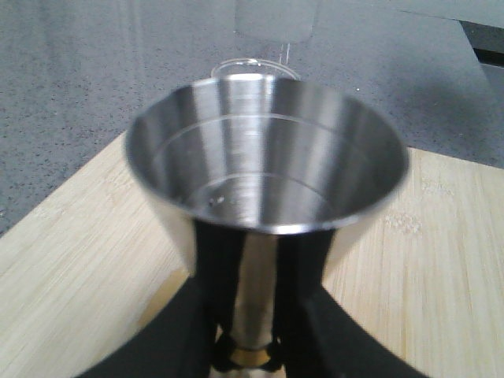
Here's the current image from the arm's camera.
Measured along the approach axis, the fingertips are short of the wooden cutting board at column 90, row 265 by 5.7 cm.
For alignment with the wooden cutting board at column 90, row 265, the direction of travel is left.
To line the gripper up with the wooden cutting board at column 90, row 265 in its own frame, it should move 7.3 cm left and 3.1 cm down.
